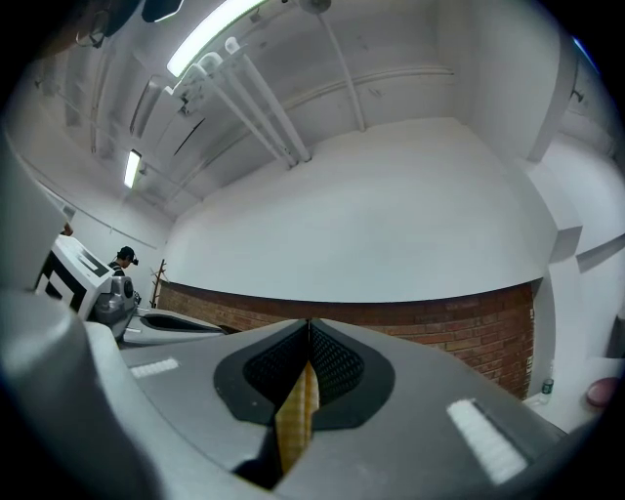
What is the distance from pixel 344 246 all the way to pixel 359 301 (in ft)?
1.10

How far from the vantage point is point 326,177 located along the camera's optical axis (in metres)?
1.18

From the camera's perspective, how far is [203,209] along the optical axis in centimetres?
222.2

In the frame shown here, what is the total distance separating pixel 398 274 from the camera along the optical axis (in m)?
0.70

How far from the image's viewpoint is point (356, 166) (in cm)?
108.6

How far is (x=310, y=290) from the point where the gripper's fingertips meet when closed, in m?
0.81

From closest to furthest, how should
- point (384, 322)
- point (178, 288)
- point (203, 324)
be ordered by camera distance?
point (203, 324)
point (384, 322)
point (178, 288)

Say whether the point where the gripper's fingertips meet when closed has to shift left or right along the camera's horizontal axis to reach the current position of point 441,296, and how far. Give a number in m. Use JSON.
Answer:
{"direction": "right", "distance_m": 0.655}

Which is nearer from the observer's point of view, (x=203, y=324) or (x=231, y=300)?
(x=203, y=324)

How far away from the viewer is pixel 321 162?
128.5 centimetres

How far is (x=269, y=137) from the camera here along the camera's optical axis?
1208 millimetres

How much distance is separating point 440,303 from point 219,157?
2722 millimetres

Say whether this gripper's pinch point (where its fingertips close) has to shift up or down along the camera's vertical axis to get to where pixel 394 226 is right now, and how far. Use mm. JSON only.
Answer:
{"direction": "up", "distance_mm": 181}

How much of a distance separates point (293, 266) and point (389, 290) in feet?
2.03

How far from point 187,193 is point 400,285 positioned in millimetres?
3522

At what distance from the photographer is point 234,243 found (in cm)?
140.0

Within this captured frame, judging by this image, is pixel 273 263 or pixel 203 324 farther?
pixel 273 263

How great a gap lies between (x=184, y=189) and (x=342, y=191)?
297.2 cm

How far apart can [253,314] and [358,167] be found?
152.3 centimetres

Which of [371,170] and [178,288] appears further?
[178,288]

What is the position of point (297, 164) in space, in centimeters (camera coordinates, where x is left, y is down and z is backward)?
(15.4, -88.7, -144.4)

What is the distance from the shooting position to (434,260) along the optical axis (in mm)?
643

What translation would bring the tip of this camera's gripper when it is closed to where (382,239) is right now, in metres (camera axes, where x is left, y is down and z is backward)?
(-0.417, -0.099, -0.700)

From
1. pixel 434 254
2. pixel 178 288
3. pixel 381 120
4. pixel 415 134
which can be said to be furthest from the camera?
pixel 178 288

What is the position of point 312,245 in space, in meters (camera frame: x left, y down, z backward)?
(-0.008, -0.014, -0.995)

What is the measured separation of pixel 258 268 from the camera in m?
1.14

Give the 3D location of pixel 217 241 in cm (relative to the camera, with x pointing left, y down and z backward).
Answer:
(113.0, -7.1, -158.5)
